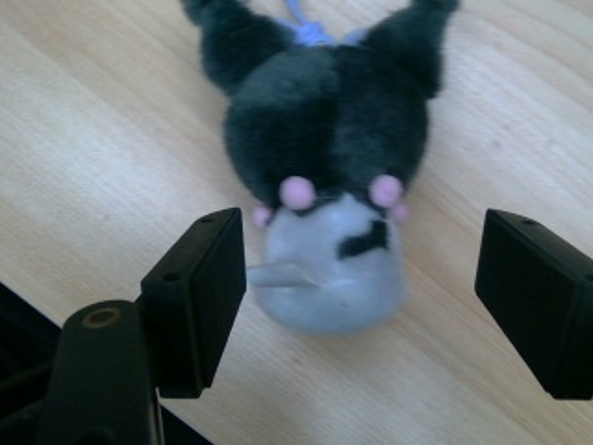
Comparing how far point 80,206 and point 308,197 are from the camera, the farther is point 80,206.
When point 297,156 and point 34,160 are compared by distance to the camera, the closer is point 297,156.
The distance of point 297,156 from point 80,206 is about 11 centimetres.
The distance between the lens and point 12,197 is 18 centimetres.
